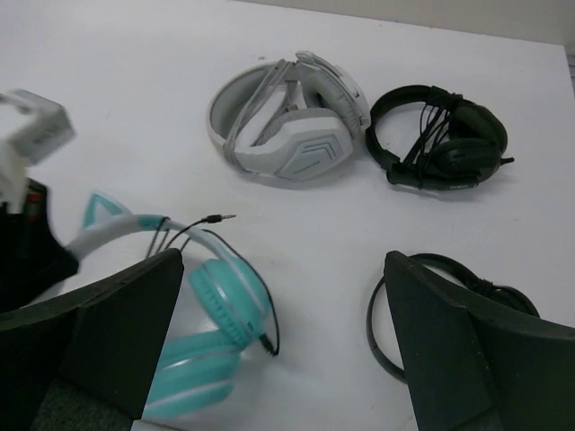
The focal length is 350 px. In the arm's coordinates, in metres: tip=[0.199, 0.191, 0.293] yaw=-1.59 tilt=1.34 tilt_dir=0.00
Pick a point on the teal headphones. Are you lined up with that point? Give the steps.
Teal headphones: at (199, 364)
Spot straight below the gripper: (301, 341)
Offset right in the image ≈ -0.076 m
Offset up in the image ≈ -0.033 m
Image right, in the arm's axes = (cos(yaw), sin(yaw)) = (cos(-1.59), sin(-1.59)) = (-0.019, -1.000)
Image up, in the arm's axes = (-sin(yaw), cos(yaw)) = (1.000, -0.019)
Move = offset right × image right + offset up × image up = -0.076 × (-0.019, -1.000) + (-0.033) × (1.000, -0.019) = (-0.032, 0.077) m
Goal = tip + move = (0.199, 0.191) + (-0.032, 0.077) = (0.167, 0.268) m
Length of the move = √((-0.032)² + 0.077²) = 0.083 m
Lined up (within 0.02 m)? 0.083 ≥ 0.02, so no
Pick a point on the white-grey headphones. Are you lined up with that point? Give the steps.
White-grey headphones: at (302, 143)
Spot straight below the gripper: (301, 341)
Offset right in the image ≈ 0.003 m
Offset up in the image ≈ 0.214 m
Image right, in the arm's axes = (cos(yaw), sin(yaw)) = (cos(-1.59), sin(-1.59)) = (-0.019, -1.000)
Image up, in the arm's axes = (-sin(yaw), cos(yaw)) = (1.000, -0.019)
Move = offset right × image right + offset up × image up = 0.003 × (-0.019, -1.000) + 0.214 × (1.000, -0.019) = (0.214, -0.007) m
Goal = tip + move = (0.199, 0.191) + (0.214, -0.007) = (0.413, 0.184) m
Length of the move = √(0.214² + (-0.007)²) = 0.214 m
Lined up (within 0.02 m)? 0.214 ≥ 0.02, so no
